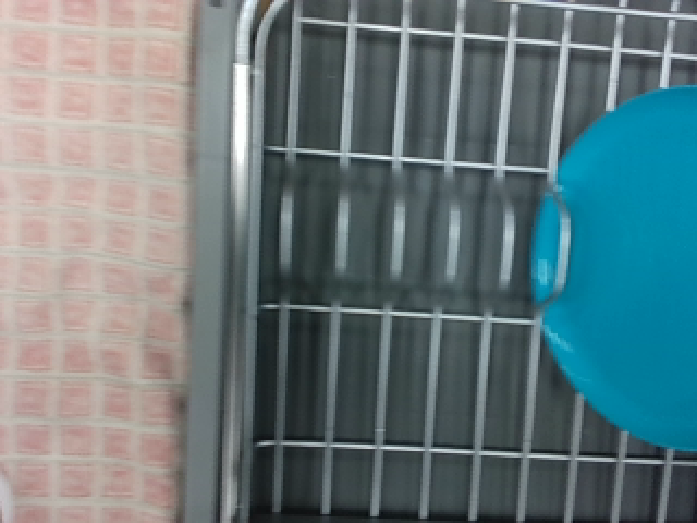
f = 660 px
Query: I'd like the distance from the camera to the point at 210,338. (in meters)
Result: Maybe 0.322 meters.
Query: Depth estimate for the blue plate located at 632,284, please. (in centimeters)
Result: Maybe 36.0 centimeters.
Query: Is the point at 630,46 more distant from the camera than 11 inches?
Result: yes
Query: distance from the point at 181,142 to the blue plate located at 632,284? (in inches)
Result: About 9.7 inches, straight-line.
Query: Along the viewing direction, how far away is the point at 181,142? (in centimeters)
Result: Approximately 32.2 centimeters.
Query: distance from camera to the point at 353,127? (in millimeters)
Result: The point at 353,127 sits about 404 millimeters away.
